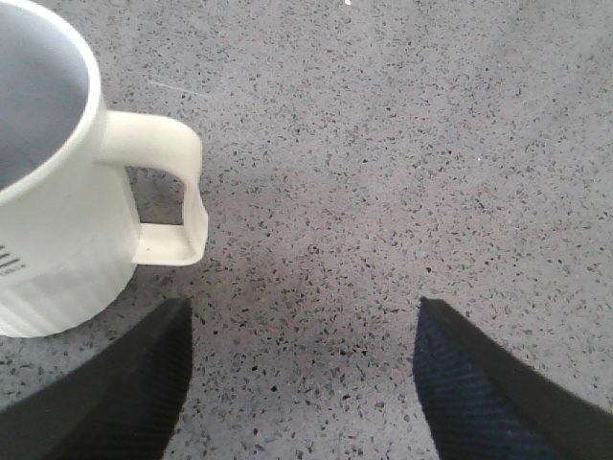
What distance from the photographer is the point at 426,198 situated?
9.61 inches

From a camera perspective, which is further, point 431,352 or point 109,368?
point 431,352

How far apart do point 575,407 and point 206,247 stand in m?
0.17

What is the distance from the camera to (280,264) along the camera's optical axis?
0.708 feet

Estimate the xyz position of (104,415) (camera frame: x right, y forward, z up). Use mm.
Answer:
(-29, 69, -28)

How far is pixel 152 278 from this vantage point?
206 millimetres

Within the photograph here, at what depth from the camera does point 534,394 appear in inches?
2.87

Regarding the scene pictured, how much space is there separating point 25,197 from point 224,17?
0.21 m

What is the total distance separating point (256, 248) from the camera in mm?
218

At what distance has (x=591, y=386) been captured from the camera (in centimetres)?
20.6

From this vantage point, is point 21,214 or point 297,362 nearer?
point 21,214

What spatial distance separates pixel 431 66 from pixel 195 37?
143mm

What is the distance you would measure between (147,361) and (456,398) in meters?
0.06

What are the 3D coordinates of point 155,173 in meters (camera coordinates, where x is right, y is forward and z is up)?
(-0.072, 0.231, 0.022)

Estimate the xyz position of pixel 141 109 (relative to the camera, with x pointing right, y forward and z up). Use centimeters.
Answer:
(-8.5, 24.8, 5.7)

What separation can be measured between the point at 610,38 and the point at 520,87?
0.10 meters

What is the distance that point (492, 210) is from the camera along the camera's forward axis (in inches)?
9.68

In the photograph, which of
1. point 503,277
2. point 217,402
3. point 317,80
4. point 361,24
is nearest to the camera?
point 217,402

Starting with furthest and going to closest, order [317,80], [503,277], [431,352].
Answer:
[317,80] > [503,277] > [431,352]

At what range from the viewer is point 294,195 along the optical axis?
0.23 meters

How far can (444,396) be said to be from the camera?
9.7 centimetres

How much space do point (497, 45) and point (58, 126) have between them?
0.872 feet

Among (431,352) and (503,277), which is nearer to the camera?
(431,352)
